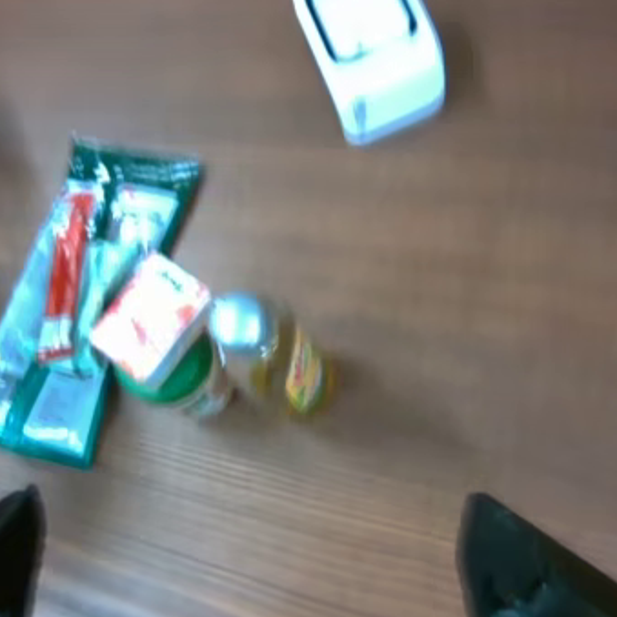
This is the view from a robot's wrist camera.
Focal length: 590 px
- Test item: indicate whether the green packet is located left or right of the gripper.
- Left
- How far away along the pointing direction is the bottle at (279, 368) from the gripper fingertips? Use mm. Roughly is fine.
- 228 millimeters
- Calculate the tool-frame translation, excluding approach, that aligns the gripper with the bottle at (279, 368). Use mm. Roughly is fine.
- 15 millimeters to the right and 107 millimeters down
